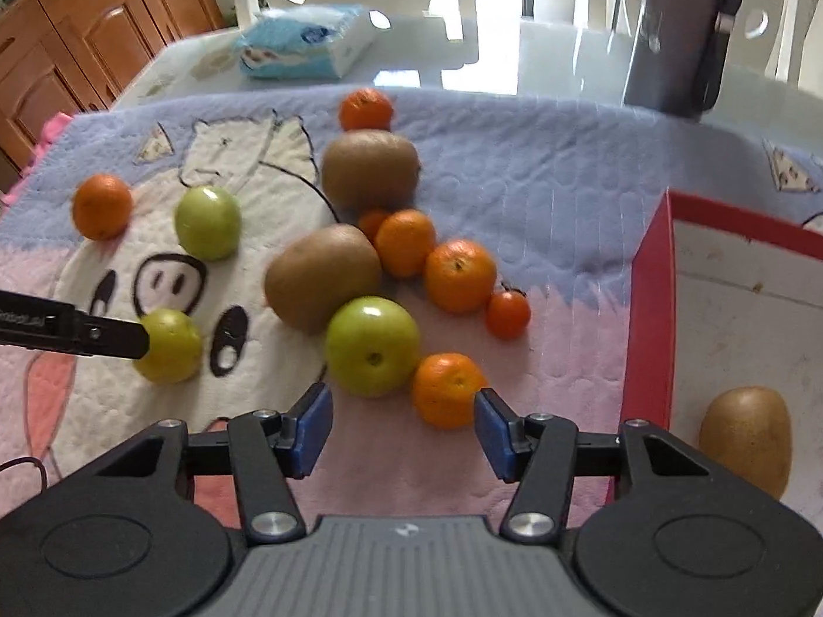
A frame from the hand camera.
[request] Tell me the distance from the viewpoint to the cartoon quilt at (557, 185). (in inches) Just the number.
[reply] 11.0
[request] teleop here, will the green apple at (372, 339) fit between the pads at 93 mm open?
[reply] yep
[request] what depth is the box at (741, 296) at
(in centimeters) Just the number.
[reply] 21.9
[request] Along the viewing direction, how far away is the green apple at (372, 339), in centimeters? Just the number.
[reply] 20.3
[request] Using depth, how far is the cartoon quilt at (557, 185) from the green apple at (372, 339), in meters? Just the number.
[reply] 0.169
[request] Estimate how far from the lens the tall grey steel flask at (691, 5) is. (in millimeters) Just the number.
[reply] 215
